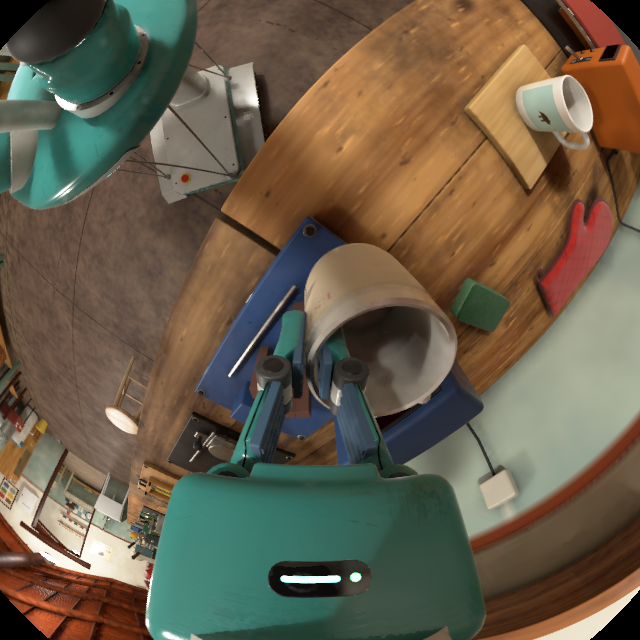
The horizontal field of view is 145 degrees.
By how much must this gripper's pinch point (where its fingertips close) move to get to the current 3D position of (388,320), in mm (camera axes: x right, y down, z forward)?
(62, -12, 69)

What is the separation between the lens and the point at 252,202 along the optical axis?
288 mm

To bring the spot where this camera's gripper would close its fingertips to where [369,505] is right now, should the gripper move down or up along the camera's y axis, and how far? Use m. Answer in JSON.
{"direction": "down", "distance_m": 0.027}

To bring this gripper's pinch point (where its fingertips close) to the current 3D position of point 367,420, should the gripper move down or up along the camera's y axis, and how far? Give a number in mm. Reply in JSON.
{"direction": "down", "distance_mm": 21}

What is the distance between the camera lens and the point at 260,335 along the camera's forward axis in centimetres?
35.7

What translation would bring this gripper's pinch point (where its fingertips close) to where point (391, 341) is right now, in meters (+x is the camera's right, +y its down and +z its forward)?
(0.059, 0.004, 0.051)

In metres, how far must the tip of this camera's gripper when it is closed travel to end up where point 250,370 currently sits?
0.30

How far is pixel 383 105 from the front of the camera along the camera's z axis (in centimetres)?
22.4

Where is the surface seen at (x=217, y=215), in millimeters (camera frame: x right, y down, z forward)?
(-497, -507, 1084)

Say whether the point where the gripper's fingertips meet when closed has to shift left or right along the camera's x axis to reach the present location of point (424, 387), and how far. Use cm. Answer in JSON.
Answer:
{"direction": "right", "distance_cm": 6.7}

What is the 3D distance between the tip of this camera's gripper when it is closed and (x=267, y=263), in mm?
225

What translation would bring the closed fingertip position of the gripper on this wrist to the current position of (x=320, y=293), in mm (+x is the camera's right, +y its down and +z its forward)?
(5, -27, 0)

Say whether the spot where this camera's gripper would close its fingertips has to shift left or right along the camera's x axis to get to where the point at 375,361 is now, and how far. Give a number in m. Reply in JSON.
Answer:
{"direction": "right", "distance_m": 0.045}

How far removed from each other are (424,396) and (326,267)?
0.325 ft

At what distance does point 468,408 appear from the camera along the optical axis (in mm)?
220

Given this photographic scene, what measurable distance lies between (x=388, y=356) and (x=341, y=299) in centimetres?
8.3

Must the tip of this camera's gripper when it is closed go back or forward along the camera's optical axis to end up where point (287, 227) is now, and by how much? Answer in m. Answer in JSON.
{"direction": "forward", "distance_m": 0.172}

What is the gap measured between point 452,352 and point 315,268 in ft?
0.35

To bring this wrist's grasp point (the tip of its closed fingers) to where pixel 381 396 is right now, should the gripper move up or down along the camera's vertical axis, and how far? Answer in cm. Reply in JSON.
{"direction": "down", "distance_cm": 3.6}

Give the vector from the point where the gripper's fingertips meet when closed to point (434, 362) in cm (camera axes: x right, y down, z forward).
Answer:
(7.2, 1.2, 0.1)
